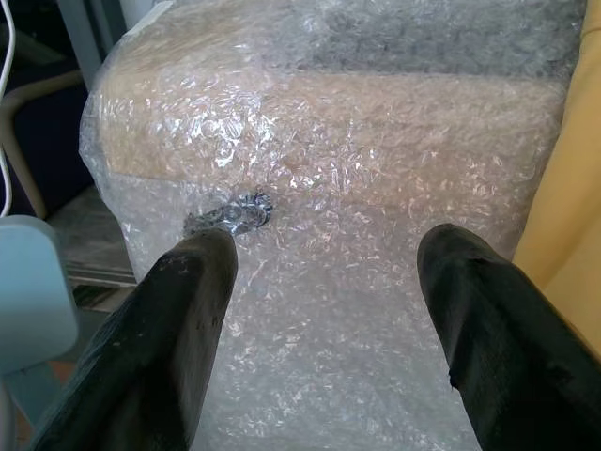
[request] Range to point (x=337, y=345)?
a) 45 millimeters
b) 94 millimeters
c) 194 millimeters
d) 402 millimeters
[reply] c
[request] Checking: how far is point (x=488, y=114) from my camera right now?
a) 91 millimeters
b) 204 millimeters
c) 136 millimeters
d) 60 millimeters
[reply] c
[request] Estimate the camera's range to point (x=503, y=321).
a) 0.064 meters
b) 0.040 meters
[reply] a
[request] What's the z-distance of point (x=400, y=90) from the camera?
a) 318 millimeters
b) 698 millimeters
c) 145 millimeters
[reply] c
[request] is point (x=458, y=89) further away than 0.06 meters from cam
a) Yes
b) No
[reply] a
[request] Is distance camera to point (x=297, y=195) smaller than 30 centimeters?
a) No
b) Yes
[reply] b
